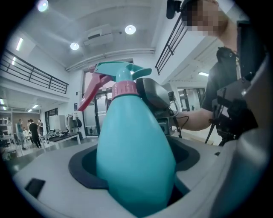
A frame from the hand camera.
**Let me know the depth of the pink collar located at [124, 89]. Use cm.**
8.0 cm

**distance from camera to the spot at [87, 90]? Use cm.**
11.6 cm

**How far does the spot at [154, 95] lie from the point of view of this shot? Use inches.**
3.9 in

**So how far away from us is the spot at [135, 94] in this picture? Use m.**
0.082 m

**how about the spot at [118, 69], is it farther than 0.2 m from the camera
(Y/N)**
N

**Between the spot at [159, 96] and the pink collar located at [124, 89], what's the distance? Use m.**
0.057 m

